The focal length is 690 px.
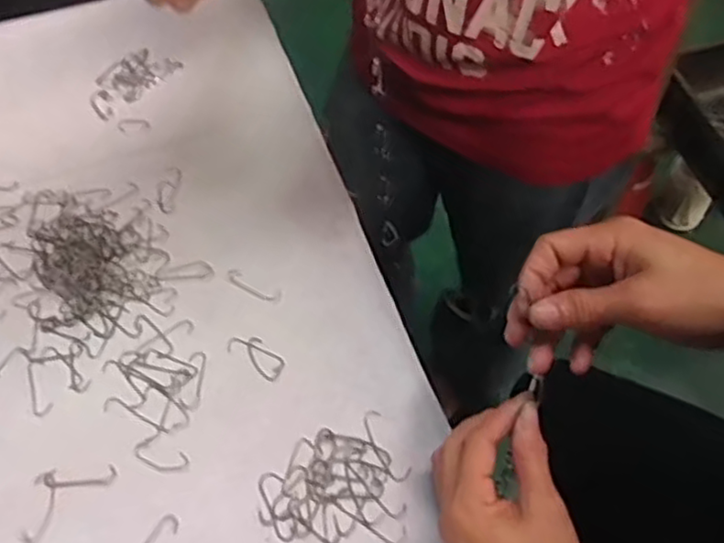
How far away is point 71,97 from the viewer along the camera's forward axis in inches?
25.81

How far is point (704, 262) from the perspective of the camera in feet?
1.099

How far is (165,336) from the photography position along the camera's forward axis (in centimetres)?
51.1

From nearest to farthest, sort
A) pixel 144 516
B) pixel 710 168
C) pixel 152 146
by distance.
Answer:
1. pixel 144 516
2. pixel 152 146
3. pixel 710 168

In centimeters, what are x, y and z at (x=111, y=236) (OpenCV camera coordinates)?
(-19.7, -2.8, 56.1)

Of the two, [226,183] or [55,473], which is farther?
[226,183]

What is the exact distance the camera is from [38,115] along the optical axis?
64.5cm

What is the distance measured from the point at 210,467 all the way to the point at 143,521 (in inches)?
1.93

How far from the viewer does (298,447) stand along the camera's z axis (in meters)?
0.461

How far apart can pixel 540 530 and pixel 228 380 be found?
0.234m

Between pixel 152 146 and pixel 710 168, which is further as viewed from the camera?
pixel 710 168

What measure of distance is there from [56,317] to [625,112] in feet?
1.571

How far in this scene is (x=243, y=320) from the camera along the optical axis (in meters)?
0.514

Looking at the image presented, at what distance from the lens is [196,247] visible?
0.554 metres

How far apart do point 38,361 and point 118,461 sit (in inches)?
4.03

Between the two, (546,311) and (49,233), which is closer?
(546,311)

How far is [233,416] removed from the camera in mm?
475

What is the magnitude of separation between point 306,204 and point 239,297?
0.321 feet

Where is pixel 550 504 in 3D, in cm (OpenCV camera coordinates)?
(9.9, 12.2, 36.1)

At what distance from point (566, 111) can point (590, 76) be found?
37mm

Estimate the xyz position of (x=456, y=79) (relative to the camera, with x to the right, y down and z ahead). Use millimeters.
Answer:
(83, -168, 593)

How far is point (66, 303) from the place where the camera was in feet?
1.712

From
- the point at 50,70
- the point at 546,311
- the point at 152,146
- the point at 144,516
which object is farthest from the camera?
the point at 50,70
